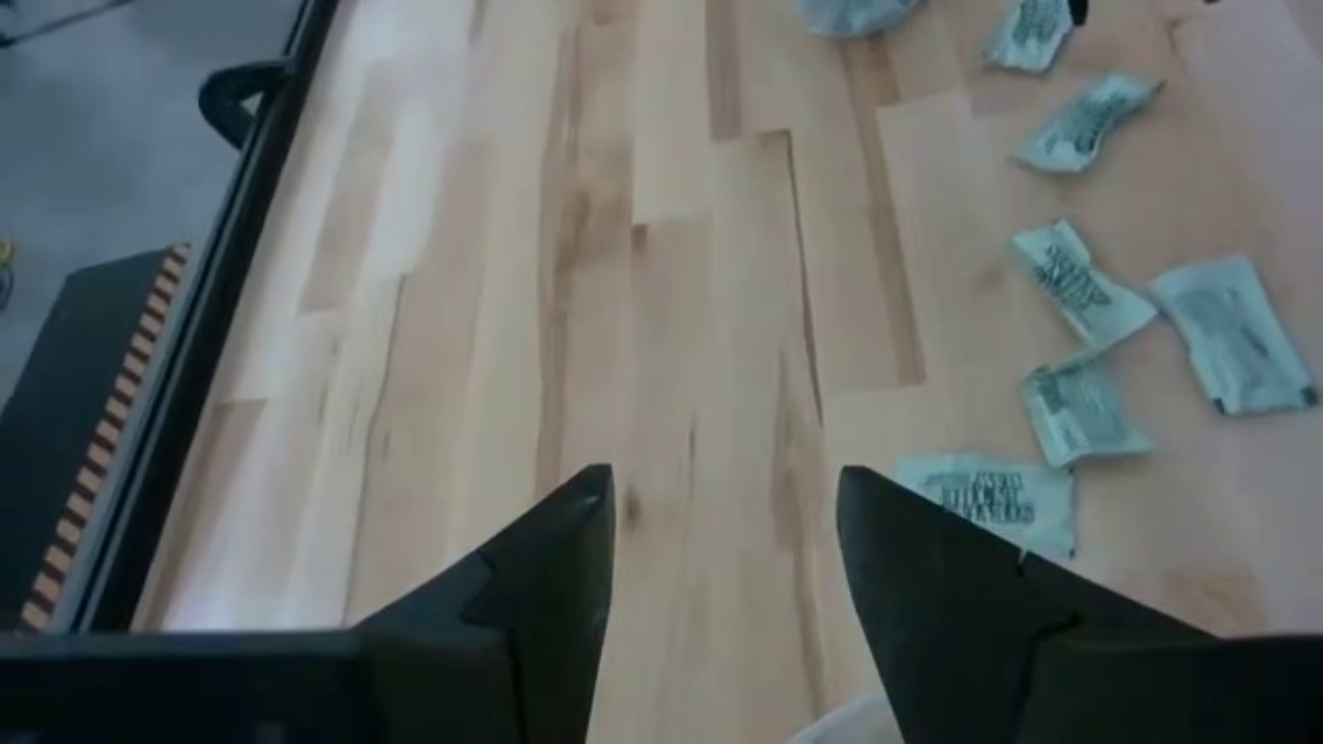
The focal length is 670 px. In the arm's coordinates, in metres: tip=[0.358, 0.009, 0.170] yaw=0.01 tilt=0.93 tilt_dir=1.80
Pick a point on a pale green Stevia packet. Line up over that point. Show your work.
Pale green Stevia packet: pixel (1063, 145)
Where the gripper would land: (824, 655)
Offset right in the image ≈ 0.132 m
Offset up in the image ≈ 0.203 m
Image right, in the arm's axes = (cos(yaw), sin(yaw)) = (cos(0.01), sin(0.01)) = (1.000, 0.010)
Image up, in the arm's axes = (-sin(yaw), cos(yaw)) = (-0.010, 1.000)
Move = offset right × image right + offset up × image up = 0.132 × (1.000, 0.010) + 0.203 × (-0.010, 1.000) = (0.130, 0.204) m
Goal = tip + move = (0.358, 0.009) + (0.130, 0.204) = (0.488, 0.213) m
Distance to move = √(0.130² + 0.204²) = 0.242 m
Lined up already (within 0.02 m)? 0.242 ≥ 0.02, so no
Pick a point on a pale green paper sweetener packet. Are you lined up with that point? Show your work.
Pale green paper sweetener packet: pixel (1067, 391)
Where the gripper would land: (824, 655)
Offset right in the image ≈ 0.102 m
Offset up in the image ≈ 0.086 m
Image right, in the arm's axes = (cos(yaw), sin(yaw)) = (cos(0.01), sin(0.01)) = (1.000, 0.010)
Image up, in the arm's axes = (-sin(yaw), cos(yaw)) = (-0.010, 1.000)
Move = offset right × image right + offset up × image up = 0.102 × (1.000, 0.010) + 0.086 × (-0.010, 1.000) = (0.101, 0.087) m
Goal = tip + move = (0.358, 0.009) + (0.101, 0.087) = (0.459, 0.096) m
Distance to move = √(0.101² + 0.087²) = 0.133 m
Lined up (within 0.02 m)? 0.133 ≥ 0.02, so no
